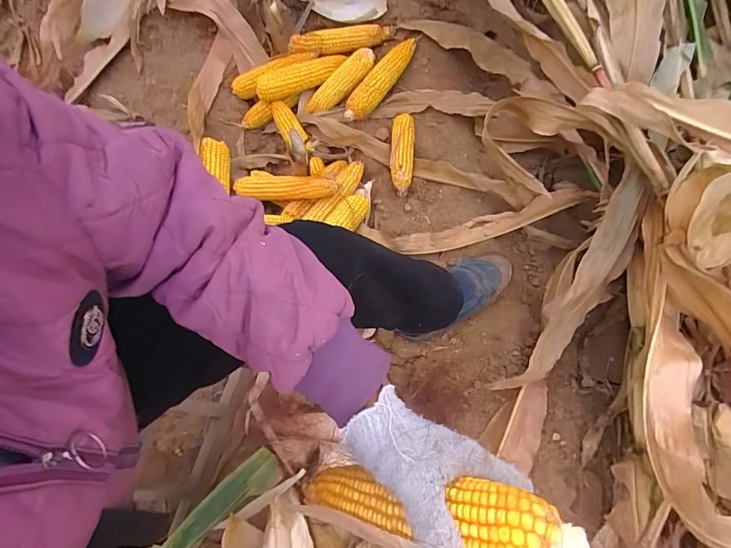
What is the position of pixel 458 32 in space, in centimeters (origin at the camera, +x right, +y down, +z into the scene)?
(18.7, -48.7, 84.8)

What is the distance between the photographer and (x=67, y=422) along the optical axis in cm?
23.4

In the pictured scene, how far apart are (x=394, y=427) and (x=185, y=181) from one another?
23.3 centimetres

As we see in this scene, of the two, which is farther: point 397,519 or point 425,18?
point 425,18

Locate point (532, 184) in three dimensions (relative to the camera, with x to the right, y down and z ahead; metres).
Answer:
(0.263, -0.140, 0.662)

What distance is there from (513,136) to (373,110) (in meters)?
0.29

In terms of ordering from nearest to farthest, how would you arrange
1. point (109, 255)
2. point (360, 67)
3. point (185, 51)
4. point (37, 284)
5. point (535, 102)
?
point (37, 284) → point (109, 255) → point (535, 102) → point (360, 67) → point (185, 51)

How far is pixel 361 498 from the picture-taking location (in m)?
0.32

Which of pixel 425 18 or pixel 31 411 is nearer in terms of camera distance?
pixel 31 411

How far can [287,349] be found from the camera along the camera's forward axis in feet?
0.99

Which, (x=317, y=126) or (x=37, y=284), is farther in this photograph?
(x=317, y=126)

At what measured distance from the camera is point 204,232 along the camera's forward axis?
30.0 centimetres

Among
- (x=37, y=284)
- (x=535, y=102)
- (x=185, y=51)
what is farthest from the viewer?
(x=185, y=51)

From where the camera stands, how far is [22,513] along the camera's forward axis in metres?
0.18

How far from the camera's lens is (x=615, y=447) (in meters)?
0.80

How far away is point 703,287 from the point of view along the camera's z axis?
19.73 inches

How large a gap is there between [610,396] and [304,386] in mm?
734

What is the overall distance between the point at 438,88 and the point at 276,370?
722mm

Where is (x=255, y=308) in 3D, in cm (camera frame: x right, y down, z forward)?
(-8.0, 2.5, 30.6)

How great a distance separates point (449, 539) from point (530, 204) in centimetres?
63.8

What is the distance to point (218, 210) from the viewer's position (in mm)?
303

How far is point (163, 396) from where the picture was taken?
47.7 centimetres

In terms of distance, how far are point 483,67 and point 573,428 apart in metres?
0.72
